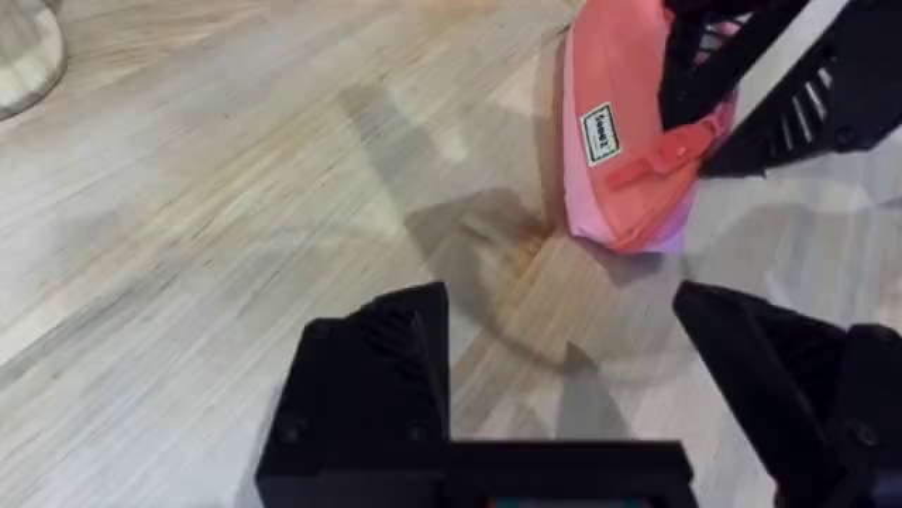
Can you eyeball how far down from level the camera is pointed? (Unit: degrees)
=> 55 degrees
